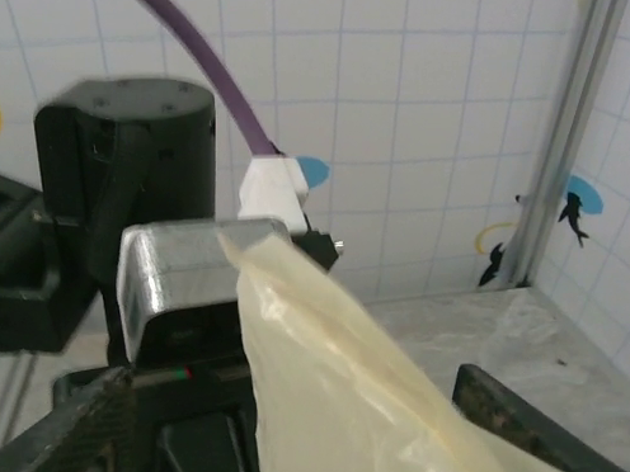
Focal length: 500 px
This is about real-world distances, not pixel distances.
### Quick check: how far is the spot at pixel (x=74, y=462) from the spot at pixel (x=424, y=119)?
I get 64.6 cm.

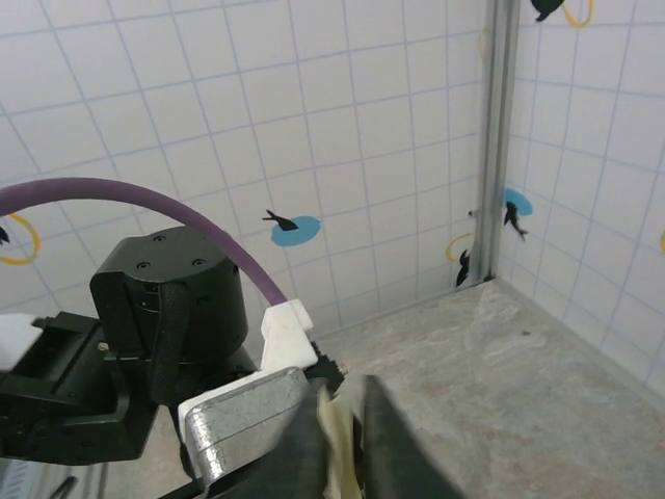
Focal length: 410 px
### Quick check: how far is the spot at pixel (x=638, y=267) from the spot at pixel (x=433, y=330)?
I get 31.2 cm.

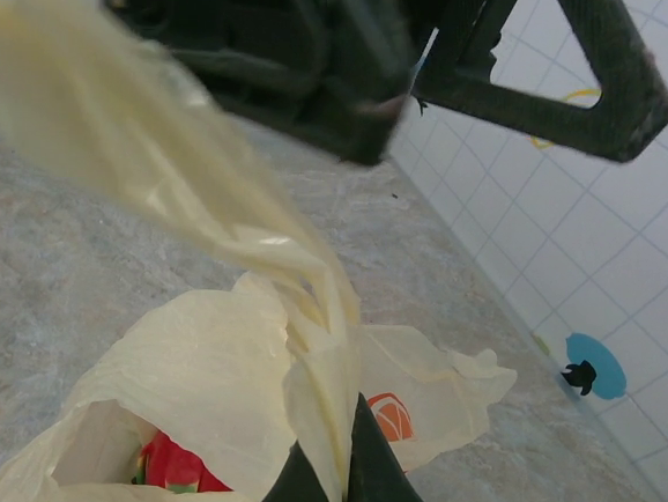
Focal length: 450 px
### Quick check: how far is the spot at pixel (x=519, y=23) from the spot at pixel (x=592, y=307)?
I get 39.9 cm.

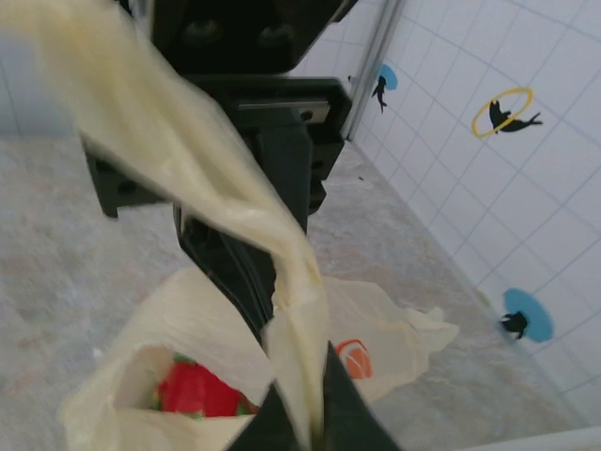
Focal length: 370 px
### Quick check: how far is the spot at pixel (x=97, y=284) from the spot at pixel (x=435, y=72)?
I get 65.4 cm.

